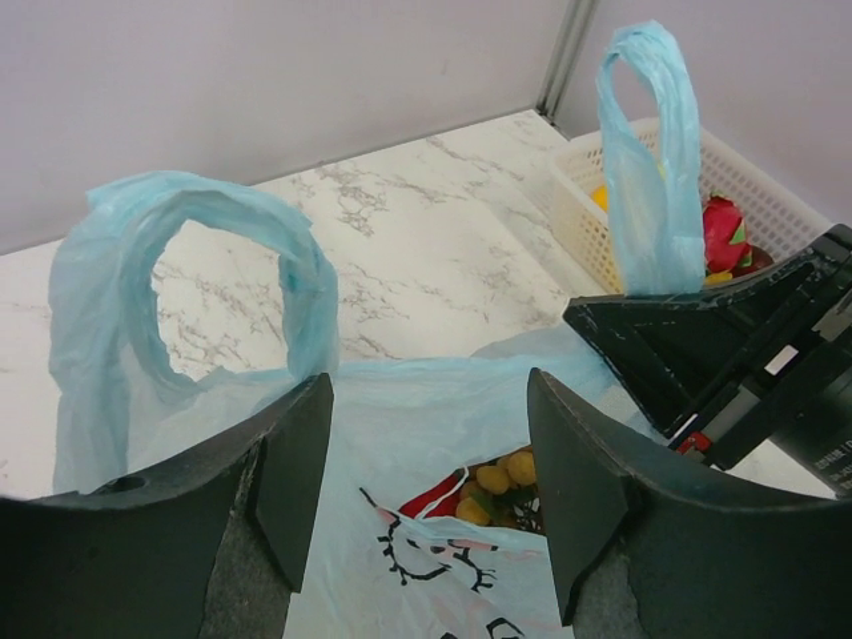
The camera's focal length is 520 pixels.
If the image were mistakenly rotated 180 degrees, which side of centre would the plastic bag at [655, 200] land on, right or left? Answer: left
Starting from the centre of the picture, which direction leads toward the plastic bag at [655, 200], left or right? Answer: right
